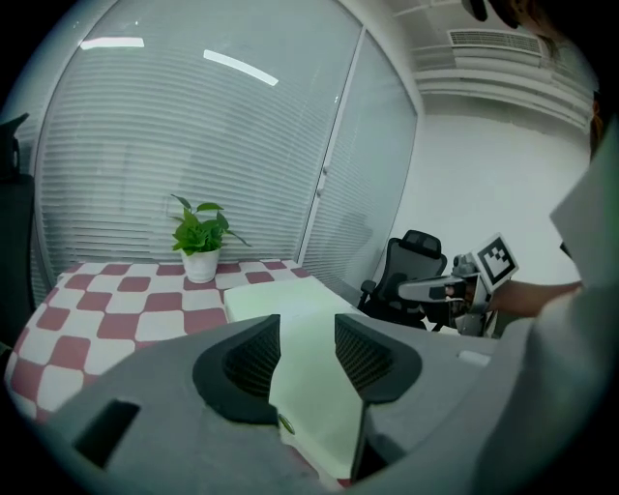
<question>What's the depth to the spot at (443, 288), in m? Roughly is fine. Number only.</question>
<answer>0.16</answer>
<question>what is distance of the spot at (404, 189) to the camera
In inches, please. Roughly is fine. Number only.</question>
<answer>53</answer>
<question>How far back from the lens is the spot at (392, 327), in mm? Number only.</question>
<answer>66</answer>
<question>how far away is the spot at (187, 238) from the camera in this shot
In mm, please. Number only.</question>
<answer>303</answer>
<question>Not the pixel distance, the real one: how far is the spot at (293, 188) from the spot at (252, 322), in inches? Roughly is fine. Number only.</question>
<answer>23</answer>
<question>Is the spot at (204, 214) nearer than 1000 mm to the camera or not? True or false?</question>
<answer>true</answer>
